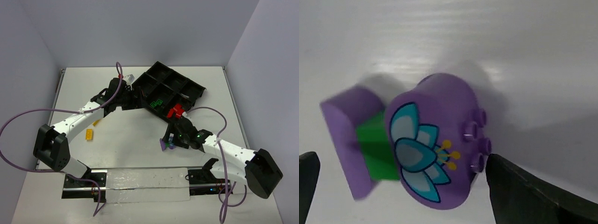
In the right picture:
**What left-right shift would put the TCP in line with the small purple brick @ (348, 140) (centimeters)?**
2.9 centimeters left

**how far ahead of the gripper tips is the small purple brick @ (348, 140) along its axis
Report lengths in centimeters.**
1.2 centimeters

